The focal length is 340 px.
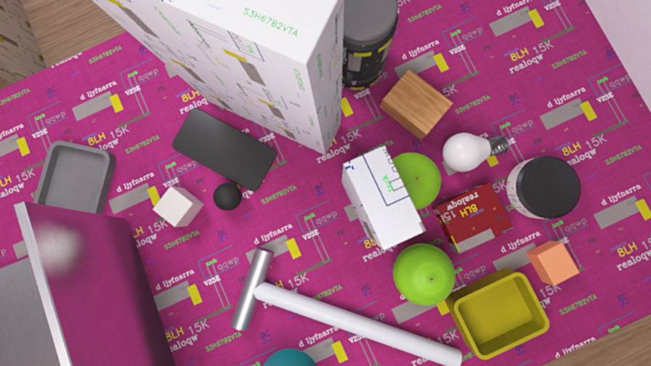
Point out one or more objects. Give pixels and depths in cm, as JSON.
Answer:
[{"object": "block", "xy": [552, 262], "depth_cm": 44.3}, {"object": "ball", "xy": [227, 196], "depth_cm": 45.7}, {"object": "box", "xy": [472, 218], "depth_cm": 45.4}, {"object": "can", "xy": [543, 187], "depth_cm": 44.6}]

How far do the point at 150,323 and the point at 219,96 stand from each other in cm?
31.3

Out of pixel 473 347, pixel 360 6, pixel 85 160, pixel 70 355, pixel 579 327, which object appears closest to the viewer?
pixel 70 355

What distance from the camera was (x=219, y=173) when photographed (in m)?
0.492

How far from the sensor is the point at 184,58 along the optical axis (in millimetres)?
316

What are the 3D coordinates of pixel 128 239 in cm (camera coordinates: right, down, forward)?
(-27.8, 8.0, 47.5)

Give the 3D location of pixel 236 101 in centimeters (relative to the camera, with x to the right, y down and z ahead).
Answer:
(-10.7, -9.9, 40.5)

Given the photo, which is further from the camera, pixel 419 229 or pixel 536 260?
pixel 536 260

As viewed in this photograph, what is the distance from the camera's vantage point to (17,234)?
1.653 ft

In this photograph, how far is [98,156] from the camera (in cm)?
50.7

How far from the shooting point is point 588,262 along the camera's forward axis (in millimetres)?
469

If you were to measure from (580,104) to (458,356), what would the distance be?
0.398m

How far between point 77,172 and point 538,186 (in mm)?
660

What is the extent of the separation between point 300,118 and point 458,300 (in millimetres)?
312

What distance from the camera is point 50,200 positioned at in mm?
503

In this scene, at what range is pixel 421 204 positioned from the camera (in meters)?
0.429

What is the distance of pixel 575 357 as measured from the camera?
1.157 meters

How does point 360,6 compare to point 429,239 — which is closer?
point 360,6
